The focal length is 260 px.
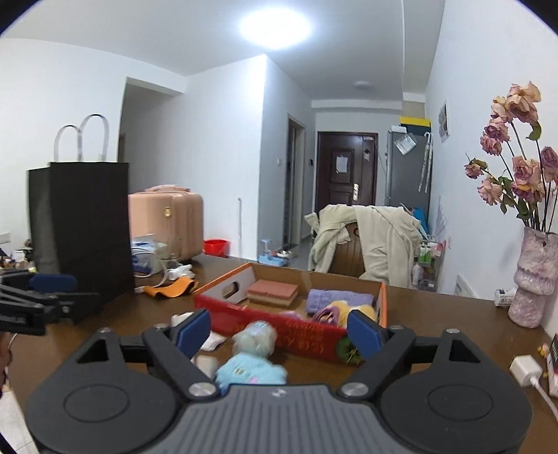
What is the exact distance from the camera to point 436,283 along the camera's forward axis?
183.7 cm

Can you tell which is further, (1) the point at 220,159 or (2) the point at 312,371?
(1) the point at 220,159

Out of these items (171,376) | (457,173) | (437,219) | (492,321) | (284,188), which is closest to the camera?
(171,376)

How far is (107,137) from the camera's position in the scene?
7.204 ft

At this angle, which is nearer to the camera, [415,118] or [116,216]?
[116,216]

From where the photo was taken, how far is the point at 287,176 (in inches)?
150.30

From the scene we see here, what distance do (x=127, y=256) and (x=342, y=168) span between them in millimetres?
4528

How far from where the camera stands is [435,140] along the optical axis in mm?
2224

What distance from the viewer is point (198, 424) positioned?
4.3cm

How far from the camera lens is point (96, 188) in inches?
17.52

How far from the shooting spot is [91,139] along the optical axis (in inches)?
80.56

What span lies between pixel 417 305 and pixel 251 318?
416 millimetres

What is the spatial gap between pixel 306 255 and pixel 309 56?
2.77 meters

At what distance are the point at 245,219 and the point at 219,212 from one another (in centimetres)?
38.2

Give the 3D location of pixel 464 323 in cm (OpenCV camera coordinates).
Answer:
(41.3, 16.0, 46.1)

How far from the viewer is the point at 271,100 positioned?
2871mm

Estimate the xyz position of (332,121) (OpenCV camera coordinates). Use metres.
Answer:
(0.971, -2.448, 4.345)

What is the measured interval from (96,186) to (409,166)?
9.814ft

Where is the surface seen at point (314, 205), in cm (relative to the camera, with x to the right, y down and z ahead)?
(63.8, -89.6, 487.2)

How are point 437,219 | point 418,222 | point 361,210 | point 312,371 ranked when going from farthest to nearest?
point 437,219
point 361,210
point 418,222
point 312,371

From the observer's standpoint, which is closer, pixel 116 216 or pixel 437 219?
pixel 116 216

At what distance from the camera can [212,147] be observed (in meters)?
3.02

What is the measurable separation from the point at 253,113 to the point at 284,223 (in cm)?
171.9
